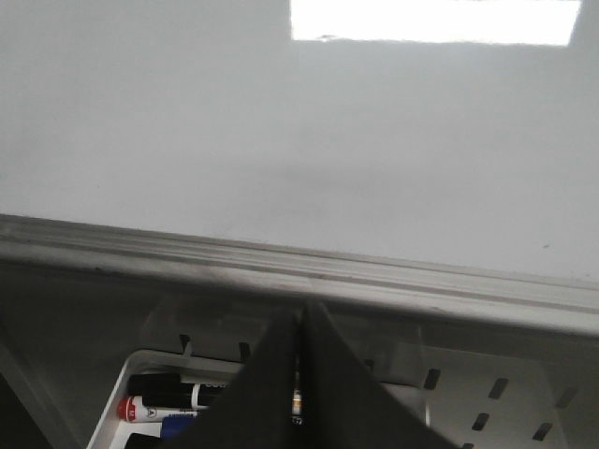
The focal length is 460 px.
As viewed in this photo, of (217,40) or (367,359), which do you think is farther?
(367,359)

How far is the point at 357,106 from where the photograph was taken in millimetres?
193

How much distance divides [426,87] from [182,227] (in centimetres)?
12.0

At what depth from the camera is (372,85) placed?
192 millimetres

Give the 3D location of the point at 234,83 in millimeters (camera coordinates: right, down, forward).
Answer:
(-30, -57, 200)

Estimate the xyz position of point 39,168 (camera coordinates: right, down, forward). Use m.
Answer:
(-0.120, -0.021, 0.211)

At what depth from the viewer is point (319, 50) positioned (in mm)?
195

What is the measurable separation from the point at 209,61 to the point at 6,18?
0.335 ft

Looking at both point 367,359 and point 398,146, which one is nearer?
point 398,146

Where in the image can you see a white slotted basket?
(487,393)

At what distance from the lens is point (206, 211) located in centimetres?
20.4

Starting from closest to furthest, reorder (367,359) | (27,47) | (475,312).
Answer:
1. (475,312)
2. (27,47)
3. (367,359)

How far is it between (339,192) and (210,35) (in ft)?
0.292

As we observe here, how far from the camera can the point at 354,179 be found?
19.3 cm

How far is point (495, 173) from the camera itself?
0.184m

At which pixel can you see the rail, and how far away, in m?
(373, 272), 0.190 m

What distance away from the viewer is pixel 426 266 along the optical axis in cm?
18.8

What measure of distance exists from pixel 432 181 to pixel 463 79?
0.043 meters

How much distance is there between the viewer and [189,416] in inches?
11.54
